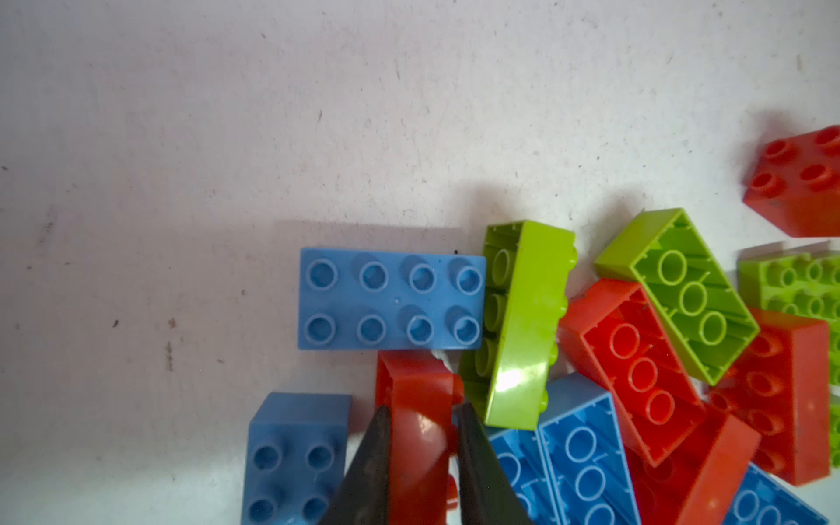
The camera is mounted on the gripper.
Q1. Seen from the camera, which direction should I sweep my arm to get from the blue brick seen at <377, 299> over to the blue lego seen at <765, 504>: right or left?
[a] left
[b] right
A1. b

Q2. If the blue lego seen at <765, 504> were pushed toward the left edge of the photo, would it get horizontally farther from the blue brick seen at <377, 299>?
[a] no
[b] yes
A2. a

